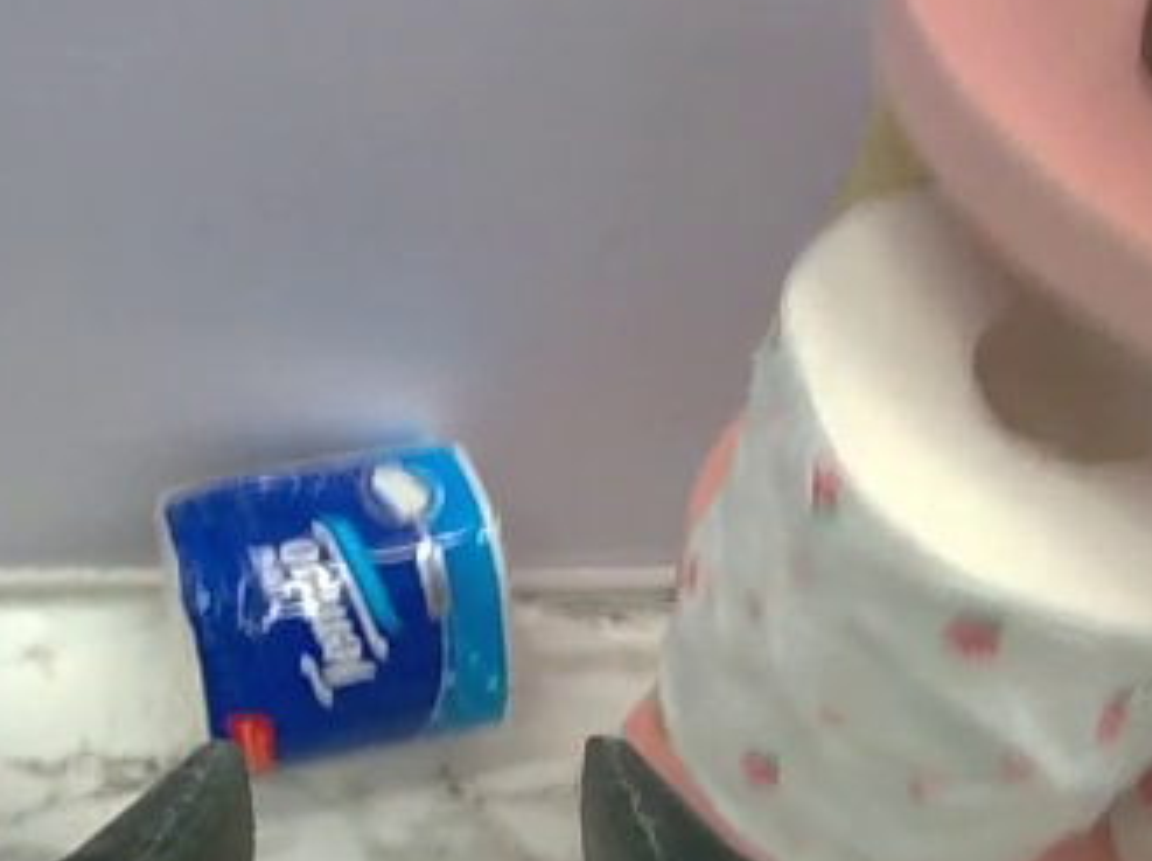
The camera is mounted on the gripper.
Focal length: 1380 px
> To drag the blue roll at pixel <337, 600> toward the middle of the image, which side of it do you hold, left or right?
right
> If this photo were rotated 90 degrees counterclockwise, would the white roll at pixel <985, 624> be above or below the blue roll at pixel <337, 600>?
above
